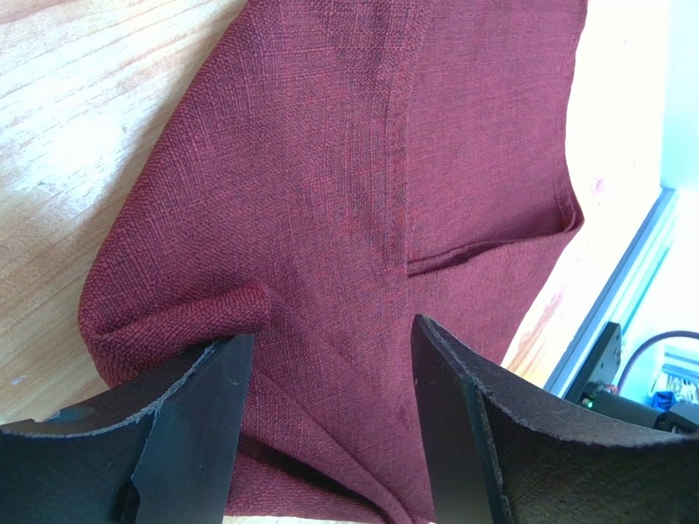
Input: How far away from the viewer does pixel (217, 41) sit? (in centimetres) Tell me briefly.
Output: Maybe 13.2 cm.
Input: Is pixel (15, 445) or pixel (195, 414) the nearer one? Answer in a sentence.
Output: Pixel (15, 445) is in front.
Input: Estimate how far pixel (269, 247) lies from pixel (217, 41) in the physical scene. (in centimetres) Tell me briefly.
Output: Approximately 6.4 cm.
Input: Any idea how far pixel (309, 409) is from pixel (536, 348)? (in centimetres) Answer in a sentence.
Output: They're about 23.8 cm apart.
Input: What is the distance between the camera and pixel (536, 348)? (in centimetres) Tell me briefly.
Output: 35.9 cm.
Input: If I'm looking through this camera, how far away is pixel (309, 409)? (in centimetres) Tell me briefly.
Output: 17.9 cm, roughly.
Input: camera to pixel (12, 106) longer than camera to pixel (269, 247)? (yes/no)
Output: No
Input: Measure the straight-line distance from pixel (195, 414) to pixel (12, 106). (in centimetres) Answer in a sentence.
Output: It's about 7.9 cm.
